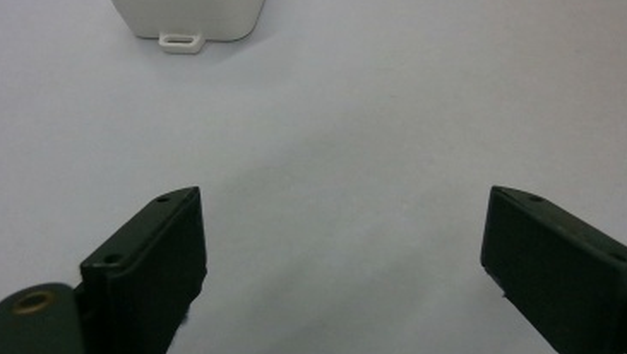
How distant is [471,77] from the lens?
0.556ft

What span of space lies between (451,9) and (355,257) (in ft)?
0.473

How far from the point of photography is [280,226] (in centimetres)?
14.0

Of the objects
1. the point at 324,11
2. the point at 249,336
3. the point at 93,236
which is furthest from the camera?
the point at 324,11

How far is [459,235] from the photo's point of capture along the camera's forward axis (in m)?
0.132

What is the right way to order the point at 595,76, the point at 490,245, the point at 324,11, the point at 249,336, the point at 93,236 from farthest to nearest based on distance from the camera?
the point at 324,11, the point at 595,76, the point at 93,236, the point at 249,336, the point at 490,245

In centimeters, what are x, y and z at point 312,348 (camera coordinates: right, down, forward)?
(0.0, 5.5, 11.7)

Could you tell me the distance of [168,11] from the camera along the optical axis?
181 mm

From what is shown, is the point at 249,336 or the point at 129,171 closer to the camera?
the point at 249,336

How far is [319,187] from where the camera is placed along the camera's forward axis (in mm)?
147

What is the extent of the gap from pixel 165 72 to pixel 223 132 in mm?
53

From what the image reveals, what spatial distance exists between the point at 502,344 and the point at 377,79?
0.118 meters

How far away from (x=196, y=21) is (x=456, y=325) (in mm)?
174

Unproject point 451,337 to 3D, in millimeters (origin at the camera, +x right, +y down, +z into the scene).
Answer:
(43, 51, 116)

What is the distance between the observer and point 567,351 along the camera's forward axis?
0.230 feet

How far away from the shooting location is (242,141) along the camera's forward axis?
161 millimetres

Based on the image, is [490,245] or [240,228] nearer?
[490,245]

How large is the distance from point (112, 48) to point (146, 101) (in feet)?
0.160

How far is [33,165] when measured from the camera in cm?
16.4

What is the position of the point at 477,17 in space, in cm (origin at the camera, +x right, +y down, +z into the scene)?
(8.4, -8.1, 18.9)

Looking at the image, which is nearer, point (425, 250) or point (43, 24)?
point (425, 250)

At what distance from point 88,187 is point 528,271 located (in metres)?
0.161

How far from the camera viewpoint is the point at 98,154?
164 millimetres
